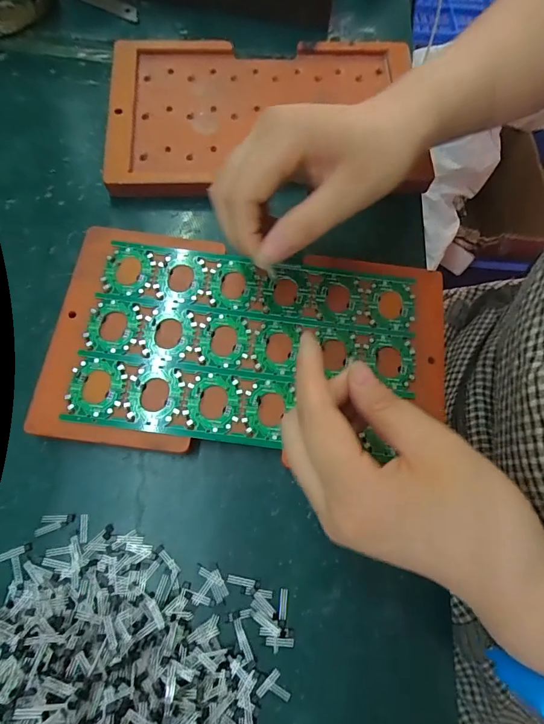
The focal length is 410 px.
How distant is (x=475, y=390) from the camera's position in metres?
0.304

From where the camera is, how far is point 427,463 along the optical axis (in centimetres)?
15.9

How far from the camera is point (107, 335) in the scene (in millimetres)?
250

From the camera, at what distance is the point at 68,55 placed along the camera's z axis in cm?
33.9

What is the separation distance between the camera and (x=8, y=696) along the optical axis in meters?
0.186

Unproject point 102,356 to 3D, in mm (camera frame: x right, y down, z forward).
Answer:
(-101, -3, 245)

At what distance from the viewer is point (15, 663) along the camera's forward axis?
19.4cm

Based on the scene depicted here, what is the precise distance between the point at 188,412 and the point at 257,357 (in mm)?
53

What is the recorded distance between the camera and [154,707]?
19.6 cm

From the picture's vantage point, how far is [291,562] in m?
0.228

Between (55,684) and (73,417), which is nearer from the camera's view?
(55,684)

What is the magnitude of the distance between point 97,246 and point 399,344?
20.7 centimetres

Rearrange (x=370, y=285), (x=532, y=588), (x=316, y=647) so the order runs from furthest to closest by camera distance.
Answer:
(x=370, y=285) > (x=316, y=647) > (x=532, y=588)

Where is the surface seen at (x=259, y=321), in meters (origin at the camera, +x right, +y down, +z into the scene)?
(-0.008, -0.025, 0.258)

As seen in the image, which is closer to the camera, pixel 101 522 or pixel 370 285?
pixel 101 522

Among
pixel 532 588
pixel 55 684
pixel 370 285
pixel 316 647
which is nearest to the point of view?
pixel 532 588

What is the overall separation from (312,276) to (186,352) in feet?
0.315

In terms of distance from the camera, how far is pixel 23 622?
8.08 inches

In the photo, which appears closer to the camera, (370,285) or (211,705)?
(211,705)

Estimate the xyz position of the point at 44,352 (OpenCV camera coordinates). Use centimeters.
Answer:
(-14.2, -0.6, 25.7)

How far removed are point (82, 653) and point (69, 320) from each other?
0.180 m

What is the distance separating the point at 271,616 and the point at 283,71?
0.387 m

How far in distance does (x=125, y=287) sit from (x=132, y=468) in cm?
11.2
